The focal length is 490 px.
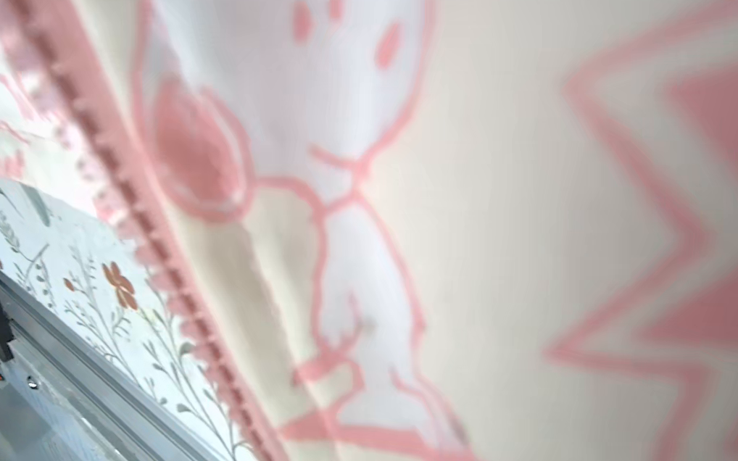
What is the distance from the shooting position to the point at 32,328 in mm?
255

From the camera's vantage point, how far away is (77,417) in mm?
267

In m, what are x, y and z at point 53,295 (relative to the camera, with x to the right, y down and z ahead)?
(-0.139, 0.027, 0.203)

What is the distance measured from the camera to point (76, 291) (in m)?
0.182

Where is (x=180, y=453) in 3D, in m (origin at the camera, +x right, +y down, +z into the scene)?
(-0.079, 0.087, 0.190)

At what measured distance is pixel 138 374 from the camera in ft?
0.603

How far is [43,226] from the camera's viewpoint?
170 millimetres

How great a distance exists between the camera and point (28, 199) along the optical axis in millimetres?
165

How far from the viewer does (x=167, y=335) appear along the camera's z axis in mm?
151

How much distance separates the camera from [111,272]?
0.157m

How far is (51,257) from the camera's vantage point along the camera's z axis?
0.180 metres
